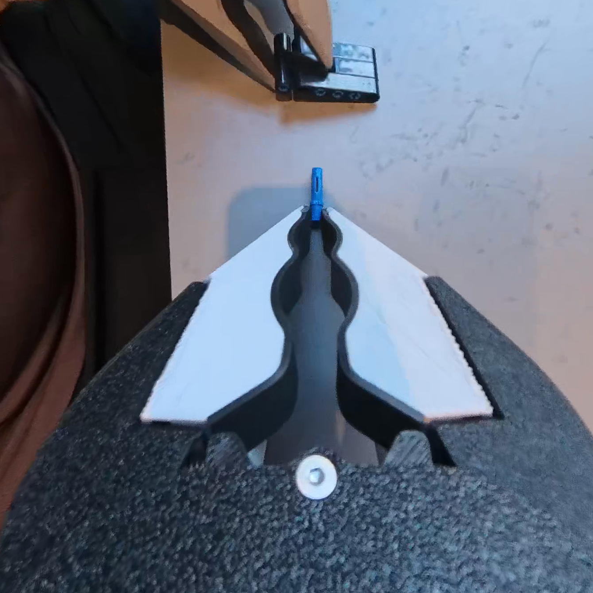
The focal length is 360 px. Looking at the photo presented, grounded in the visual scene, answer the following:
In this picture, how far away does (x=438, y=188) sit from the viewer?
0.490ft

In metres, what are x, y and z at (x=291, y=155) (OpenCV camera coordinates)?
(-0.002, -0.064, 0.153)

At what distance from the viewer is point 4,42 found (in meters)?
0.258

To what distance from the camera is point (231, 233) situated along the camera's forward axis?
15.2 centimetres

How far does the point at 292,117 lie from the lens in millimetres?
154

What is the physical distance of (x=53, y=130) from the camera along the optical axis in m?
0.238

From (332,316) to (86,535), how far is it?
4.22 inches

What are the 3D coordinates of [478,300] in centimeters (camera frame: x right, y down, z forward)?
(7.7, 0.1, 14.6)

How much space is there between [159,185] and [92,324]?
0.332ft

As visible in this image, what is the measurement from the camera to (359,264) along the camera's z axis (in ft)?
0.333

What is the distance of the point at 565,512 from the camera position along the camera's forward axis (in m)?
0.054

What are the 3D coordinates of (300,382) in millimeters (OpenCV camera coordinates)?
(3, 32, 148)

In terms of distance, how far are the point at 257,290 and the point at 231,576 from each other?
0.058 metres

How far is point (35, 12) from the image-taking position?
0.268 meters

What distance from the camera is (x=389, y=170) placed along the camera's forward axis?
151 millimetres

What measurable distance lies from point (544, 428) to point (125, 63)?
0.324 m
